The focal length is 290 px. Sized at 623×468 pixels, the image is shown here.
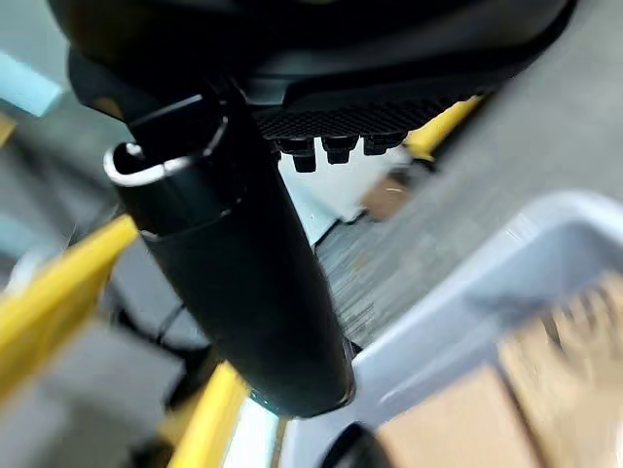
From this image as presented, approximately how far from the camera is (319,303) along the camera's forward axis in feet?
0.230

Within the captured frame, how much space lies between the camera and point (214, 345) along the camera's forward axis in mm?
71

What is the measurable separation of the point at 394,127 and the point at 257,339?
5.8 centimetres

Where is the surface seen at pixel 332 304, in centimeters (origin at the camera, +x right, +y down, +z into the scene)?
(0.6, 1.6, 7.7)

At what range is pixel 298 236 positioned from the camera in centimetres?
6.4

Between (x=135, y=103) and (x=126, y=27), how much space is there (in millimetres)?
11

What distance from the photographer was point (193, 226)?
51 mm

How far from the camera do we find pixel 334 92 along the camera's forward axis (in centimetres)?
5.1

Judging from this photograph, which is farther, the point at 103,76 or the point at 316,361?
the point at 316,361

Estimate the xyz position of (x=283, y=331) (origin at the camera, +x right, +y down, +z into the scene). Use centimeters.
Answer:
(-0.6, 2.0, 6.7)

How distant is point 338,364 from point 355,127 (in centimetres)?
6.1

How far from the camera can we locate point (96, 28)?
37mm

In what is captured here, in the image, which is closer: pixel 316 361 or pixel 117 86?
pixel 117 86

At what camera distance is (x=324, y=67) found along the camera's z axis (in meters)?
0.046

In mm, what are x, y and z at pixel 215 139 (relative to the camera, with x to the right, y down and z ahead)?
(-16, -17, 48)

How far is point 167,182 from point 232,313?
0.096 feet

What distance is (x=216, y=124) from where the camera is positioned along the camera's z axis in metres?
0.049

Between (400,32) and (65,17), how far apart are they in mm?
45

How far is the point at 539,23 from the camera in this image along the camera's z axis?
0.041 m
